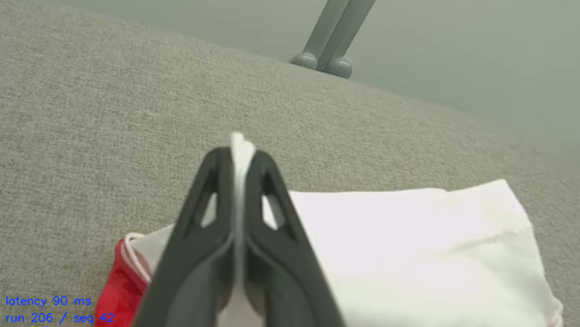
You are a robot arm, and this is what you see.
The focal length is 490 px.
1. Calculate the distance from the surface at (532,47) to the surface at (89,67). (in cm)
75.0 centimeters
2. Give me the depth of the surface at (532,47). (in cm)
81.8 centimeters
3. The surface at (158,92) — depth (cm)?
28.0 centimeters
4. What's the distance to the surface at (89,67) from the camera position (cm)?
27.1 centimeters
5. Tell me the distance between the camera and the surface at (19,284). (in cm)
16.4 centimeters
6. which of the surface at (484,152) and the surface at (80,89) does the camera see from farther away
the surface at (484,152)
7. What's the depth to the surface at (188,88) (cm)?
29.6 centimeters
